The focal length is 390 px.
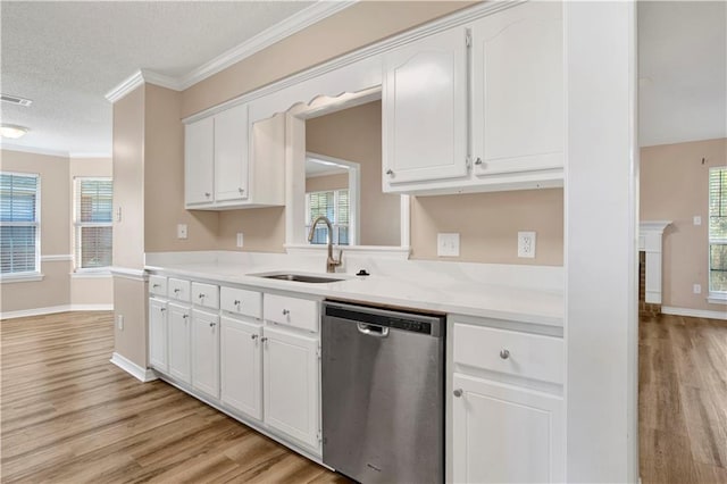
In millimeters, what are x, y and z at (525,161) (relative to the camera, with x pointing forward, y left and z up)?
(1594, -657, 325)

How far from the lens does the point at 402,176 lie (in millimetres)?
1945

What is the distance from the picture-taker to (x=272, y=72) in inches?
103

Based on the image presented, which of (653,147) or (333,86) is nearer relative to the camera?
(333,86)

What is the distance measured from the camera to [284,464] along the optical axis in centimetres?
201

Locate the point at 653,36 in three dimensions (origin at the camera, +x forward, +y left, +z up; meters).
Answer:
(2.81, -2.08, 1.47)

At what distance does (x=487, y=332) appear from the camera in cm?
137

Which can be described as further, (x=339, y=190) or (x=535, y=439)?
(x=339, y=190)

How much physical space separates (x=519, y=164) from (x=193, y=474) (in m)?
2.10

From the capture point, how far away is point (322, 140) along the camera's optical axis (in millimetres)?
3262

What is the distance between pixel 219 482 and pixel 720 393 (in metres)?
3.48

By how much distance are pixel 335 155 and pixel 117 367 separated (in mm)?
2692

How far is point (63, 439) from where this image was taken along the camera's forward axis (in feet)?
7.47

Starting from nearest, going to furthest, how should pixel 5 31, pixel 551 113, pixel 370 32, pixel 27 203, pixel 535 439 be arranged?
pixel 535 439 < pixel 551 113 < pixel 370 32 < pixel 5 31 < pixel 27 203

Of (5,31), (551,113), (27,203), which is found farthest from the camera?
(27,203)

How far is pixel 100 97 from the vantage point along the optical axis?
3732 mm

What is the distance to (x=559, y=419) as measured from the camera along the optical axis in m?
1.23

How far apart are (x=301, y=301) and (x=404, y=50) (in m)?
1.36

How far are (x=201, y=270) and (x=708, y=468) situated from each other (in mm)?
3141

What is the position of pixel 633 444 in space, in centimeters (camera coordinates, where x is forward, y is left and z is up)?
(110, -76, -57)

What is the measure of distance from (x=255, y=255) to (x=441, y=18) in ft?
7.41

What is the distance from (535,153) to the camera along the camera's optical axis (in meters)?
1.57

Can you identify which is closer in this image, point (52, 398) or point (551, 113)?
point (551, 113)
